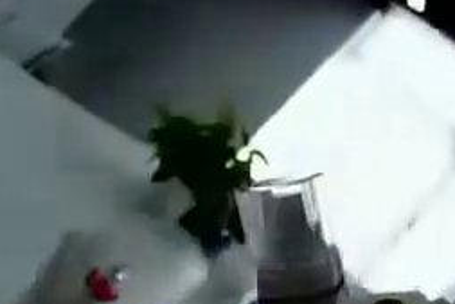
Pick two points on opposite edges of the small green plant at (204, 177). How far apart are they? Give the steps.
True size ≈ 29.2 cm
Opposite edges: (151, 179), (250, 176)
Size in pixels = √((250 − 151)² + (179 − 176)²) = 99 px
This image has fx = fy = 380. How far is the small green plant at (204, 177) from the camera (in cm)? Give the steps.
Depth = focal length × true size / size in pixels = 380 × 29.2 / 99 = 112.1 cm
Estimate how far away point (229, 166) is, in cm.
111.7
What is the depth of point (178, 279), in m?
0.828
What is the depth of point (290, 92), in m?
2.700
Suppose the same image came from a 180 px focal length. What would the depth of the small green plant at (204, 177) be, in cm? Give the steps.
Depth = focal length × true size / size in pixels = 180 × 29.2 / 99 = 53.1 cm
